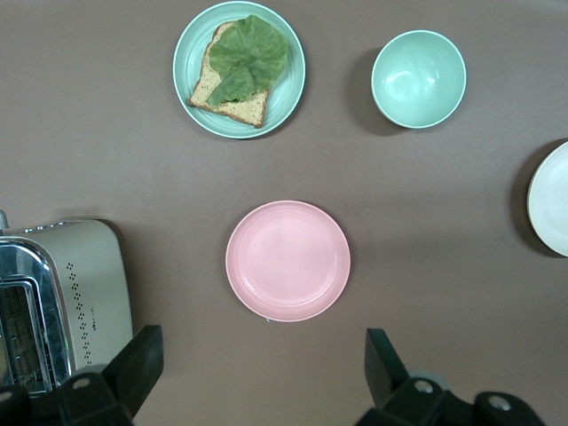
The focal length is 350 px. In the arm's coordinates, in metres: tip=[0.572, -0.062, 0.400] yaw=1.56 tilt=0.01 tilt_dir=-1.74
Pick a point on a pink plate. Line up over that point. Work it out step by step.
Pink plate: at (288, 261)
Going straight down, the gripper lands at: (282, 233)
Gap right in the picture ≈ 0.009 m
Gap up in the picture ≈ -0.046 m
Picture right, in the arm's axes = (cos(yaw), sin(yaw)) = (cos(1.56), sin(1.56)) = (0.011, 1.000)
Picture up, in the arm's axes = (-sin(yaw), cos(yaw)) = (-1.000, 0.011)
Move = gap right * picture right + gap up * picture up = 0.009 * (0.011, 1.000) + (-0.046) * (-1.000, 0.011) = (0.046, 0.008) m
Goal = tip + move = (0.572, -0.062) + (0.046, 0.008) = (0.618, -0.054) m
Distance to move = sqrt(0.046^2 + 0.008^2) = 0.047 m
Already lined up (within 0.02 m)? 0.047 >= 0.02, so no
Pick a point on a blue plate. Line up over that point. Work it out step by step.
Blue plate: at (287, 89)
Going straight down, the gripper lands at: (282, 233)
Gap right in the picture ≈ 0.012 m
Gap up in the picture ≈ 0.225 m
Picture right, in the arm's axes = (cos(yaw), sin(yaw)) = (cos(1.56), sin(1.56)) = (0.011, 1.000)
Picture up, in the arm's axes = (-sin(yaw), cos(yaw)) = (-1.000, 0.011)
Move = gap right * picture right + gap up * picture up = 0.012 * (0.011, 1.000) + 0.225 * (-1.000, 0.011) = (-0.225, 0.014) m
Goal = tip + move = (0.572, -0.062) + (-0.225, 0.014) = (0.347, -0.048) m
Distance to move = sqrt((-0.225)^2 + 0.014^2) = 0.225 m
Already lined up (within 0.02 m)? 0.225 >= 0.02, so no
